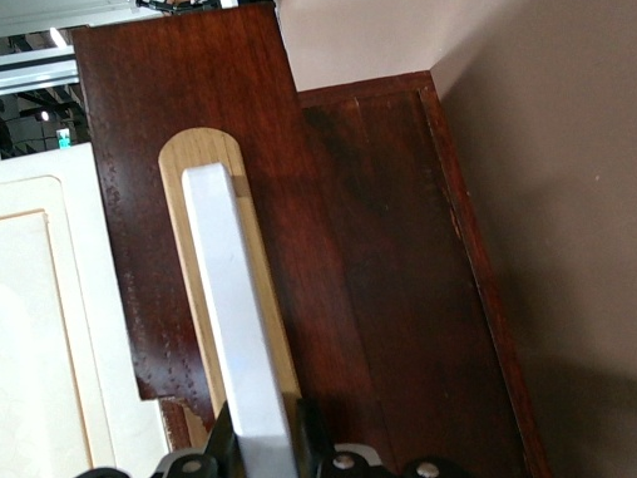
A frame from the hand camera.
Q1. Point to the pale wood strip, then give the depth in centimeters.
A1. <184, 237>, 15.9 centimeters

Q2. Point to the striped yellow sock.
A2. not in this picture

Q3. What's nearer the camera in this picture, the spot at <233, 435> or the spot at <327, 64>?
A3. spot at <233, 435>

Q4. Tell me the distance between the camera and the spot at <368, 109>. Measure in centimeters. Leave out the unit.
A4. 30.3

